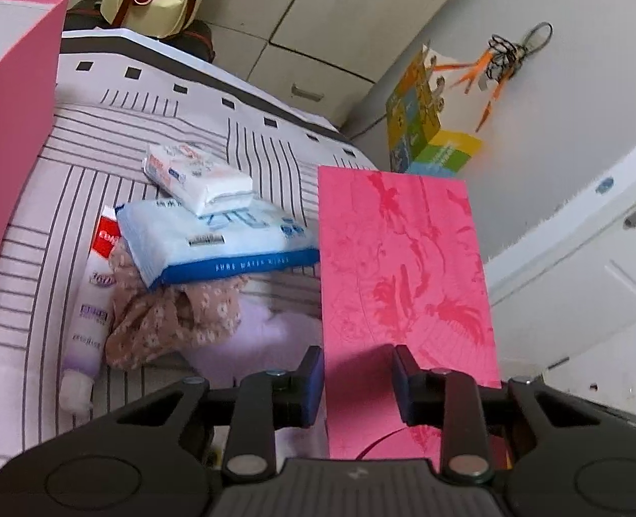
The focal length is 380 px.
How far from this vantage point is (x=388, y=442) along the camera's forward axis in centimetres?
14.8

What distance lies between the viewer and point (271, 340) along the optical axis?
209 mm

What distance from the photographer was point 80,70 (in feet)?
0.907

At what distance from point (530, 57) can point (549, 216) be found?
1.123ft

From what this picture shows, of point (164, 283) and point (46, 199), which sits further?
point (46, 199)

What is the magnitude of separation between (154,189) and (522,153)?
60.0 cm

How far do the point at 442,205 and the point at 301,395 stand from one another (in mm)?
142

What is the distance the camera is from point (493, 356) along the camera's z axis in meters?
0.173

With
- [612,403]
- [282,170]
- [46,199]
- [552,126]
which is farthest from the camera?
[612,403]

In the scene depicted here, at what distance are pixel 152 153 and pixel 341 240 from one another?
157 mm

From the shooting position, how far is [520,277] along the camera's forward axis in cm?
67.0

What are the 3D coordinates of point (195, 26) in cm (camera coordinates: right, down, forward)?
(-27.8, -50.1, 67.9)

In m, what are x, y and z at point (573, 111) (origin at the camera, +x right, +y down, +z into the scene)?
(0.427, -0.258, 0.501)

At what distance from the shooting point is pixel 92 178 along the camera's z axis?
0.232 meters

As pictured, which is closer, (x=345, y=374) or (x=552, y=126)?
(x=345, y=374)

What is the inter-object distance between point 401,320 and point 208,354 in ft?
0.338

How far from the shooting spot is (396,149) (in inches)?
29.51

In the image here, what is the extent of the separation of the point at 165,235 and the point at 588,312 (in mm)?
1084

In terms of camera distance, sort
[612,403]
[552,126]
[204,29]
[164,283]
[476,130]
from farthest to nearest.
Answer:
[612,403] > [204,29] > [476,130] > [552,126] > [164,283]

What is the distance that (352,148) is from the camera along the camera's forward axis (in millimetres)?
466

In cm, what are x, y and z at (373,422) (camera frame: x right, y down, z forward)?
(2.3, 7.2, 15.4)

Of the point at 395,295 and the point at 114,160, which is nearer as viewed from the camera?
the point at 395,295

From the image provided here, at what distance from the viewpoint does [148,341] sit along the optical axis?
6.69 inches
